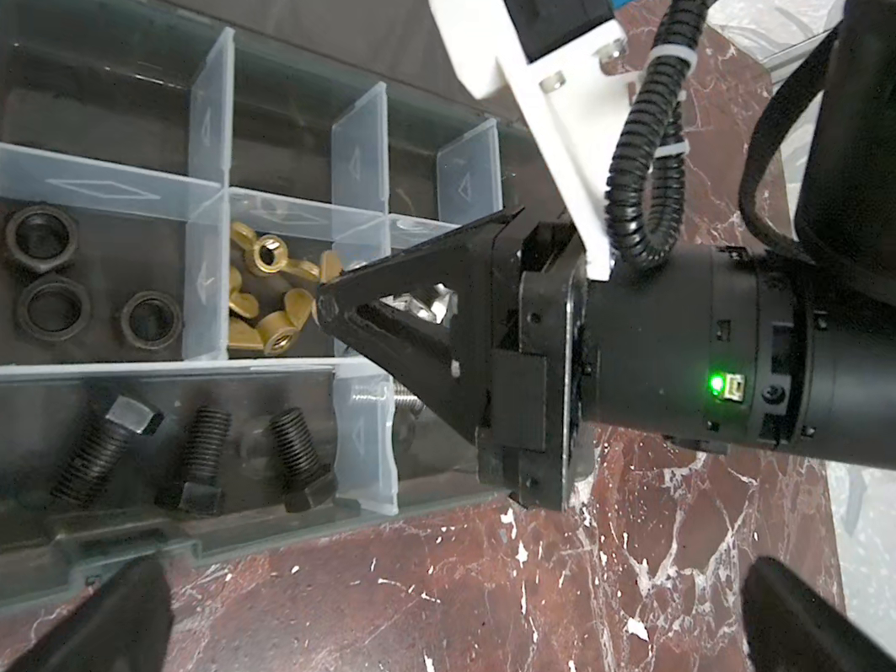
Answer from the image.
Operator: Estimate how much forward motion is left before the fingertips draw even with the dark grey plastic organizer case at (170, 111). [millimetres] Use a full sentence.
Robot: The remaining forward travel before the fingers are even with the dark grey plastic organizer case is 206 millimetres.
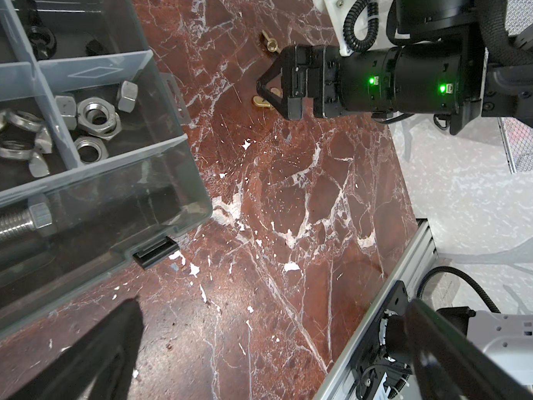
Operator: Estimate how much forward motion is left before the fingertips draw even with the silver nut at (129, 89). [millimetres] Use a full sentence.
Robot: The remaining forward travel before the fingers are even with the silver nut at (129, 89) is 159 millimetres.
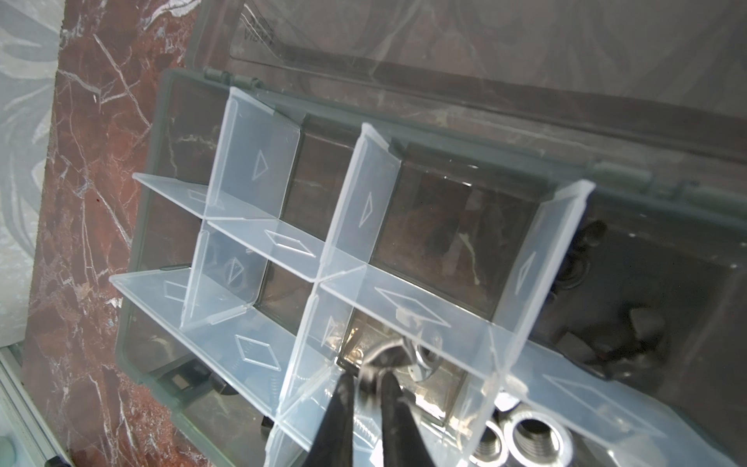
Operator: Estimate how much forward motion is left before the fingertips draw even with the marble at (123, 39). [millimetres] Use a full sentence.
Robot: The remaining forward travel before the fingers are even with the marble at (123, 39) is 258 millimetres.
